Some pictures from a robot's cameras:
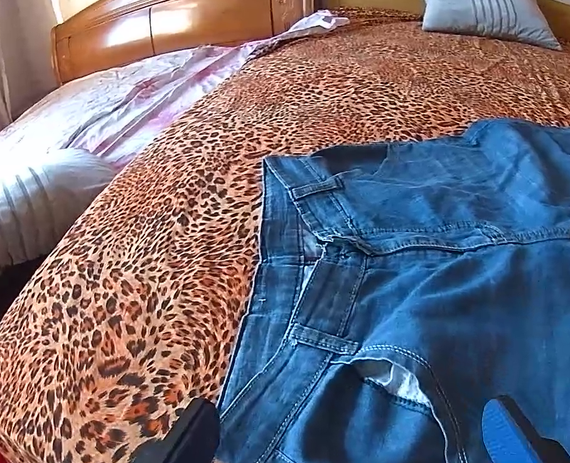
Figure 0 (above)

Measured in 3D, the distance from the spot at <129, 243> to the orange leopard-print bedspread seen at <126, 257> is 26 mm.
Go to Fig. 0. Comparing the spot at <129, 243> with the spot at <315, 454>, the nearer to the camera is the spot at <315, 454>.
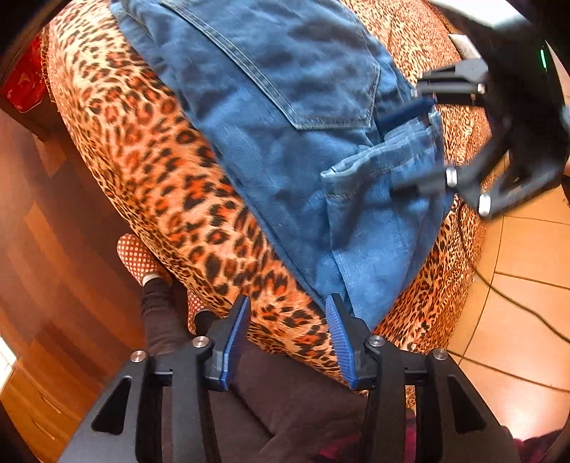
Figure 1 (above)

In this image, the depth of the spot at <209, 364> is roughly 72 mm.
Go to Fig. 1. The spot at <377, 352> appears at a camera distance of 73 mm.
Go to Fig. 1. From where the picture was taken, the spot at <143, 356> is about 66 mm away.
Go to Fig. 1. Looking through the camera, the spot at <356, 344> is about 81 mm away.
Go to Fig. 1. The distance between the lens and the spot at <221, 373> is 69 mm.
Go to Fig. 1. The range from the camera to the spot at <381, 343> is 77 mm.
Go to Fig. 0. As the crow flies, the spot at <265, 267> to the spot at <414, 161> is 248 mm.
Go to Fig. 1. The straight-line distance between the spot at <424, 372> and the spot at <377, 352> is 24 mm.
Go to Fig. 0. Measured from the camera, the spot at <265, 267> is 356 mm away.
